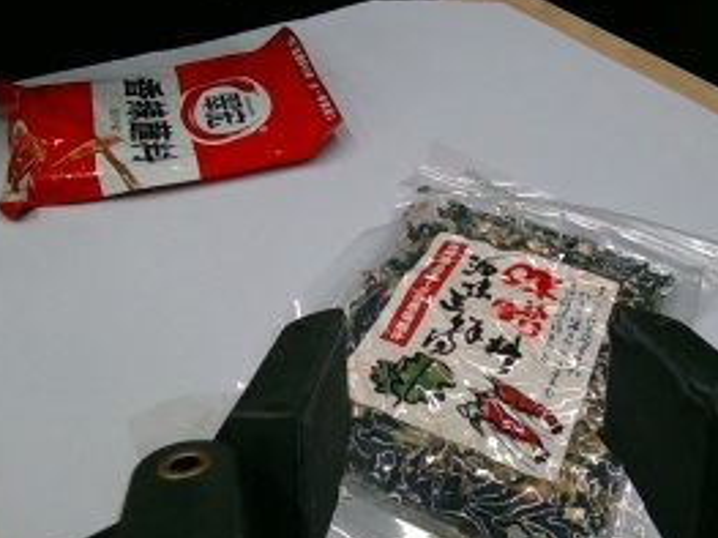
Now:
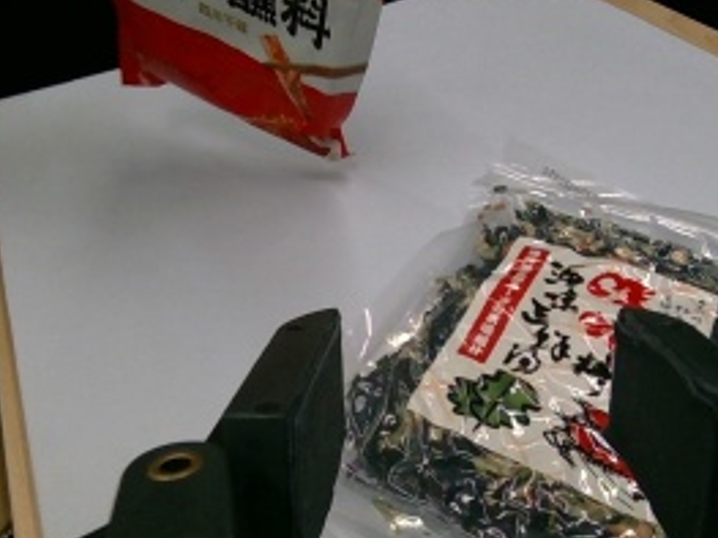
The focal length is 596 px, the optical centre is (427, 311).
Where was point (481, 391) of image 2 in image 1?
[401, 372]
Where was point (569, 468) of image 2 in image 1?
[479, 437]
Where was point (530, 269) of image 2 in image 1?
[449, 261]
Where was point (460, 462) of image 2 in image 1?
[380, 435]
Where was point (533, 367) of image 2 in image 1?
[449, 349]
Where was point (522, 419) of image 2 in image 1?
[439, 395]
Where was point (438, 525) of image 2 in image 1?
[359, 491]
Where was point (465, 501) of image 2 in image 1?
[385, 469]
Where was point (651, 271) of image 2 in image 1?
[558, 262]
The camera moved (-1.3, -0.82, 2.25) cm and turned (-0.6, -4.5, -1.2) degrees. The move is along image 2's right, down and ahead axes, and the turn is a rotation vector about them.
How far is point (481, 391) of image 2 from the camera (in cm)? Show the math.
Same point in image 1: (401, 372)
Lens distortion: small
Corrected for the turn = (401, 372) rotated by (0.6, 4.5, 1.2) degrees = (447, 366)
Disparity in x = 447 - 481 = -34 px
Pixels from centre = 447 - 427 = 20 px
Depth = (focal length · move right - pixels from centre · move ahead) / disparity = (596 · (-1.3) - 20 · 2.25) / (-34) = (-774.8 - 45) / (-34) = -819.8 / (-34) = 24.1 cm
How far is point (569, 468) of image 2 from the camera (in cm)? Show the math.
Same point in image 1: (479, 437)
Lens distortion: small
Corrected for the turn = (479, 437) rotated by (0.6, 4.5, 1.2) degrees = (524, 433)
Disparity in x = 524 - 569 = -45 px
Pixels from centre = 524 - 427 = 97 px
Depth = (focal length · move right - pixels from centre · move ahead) / disparity = (596 · (-1.3) - 97 · 2.25) / (-45) = (-774.8 - 218.25) / (-45) = -993.05 / (-45) = 22.1 cm
